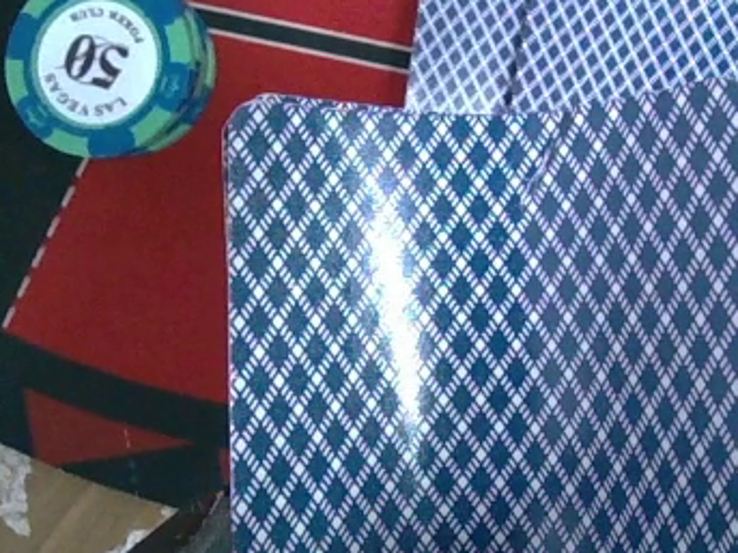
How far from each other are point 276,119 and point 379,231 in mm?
15

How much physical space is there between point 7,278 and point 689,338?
0.555 feet

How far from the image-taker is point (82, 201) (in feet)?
0.66

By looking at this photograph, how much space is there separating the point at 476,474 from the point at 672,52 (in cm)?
12.7

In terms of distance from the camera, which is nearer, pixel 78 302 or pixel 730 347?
pixel 730 347

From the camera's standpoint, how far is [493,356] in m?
0.08

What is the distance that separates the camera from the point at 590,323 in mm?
78

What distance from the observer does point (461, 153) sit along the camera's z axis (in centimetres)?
7.9

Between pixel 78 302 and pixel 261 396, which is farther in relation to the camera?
pixel 78 302

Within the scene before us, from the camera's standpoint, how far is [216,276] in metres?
0.19

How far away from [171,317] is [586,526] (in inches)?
5.28

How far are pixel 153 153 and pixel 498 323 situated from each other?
136mm

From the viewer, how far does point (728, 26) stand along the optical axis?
170mm

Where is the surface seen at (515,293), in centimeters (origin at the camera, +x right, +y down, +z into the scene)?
(1.4, 0.2, 7.9)

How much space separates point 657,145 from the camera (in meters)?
0.08

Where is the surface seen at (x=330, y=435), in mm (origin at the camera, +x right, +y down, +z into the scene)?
(-3, 15, 82)

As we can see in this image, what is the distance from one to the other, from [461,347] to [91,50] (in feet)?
0.43

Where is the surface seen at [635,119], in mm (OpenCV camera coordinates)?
(25, -15, 76)

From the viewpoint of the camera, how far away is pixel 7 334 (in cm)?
20.3

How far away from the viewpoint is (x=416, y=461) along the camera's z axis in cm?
8.1

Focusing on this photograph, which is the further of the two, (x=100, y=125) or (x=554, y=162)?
(x=100, y=125)
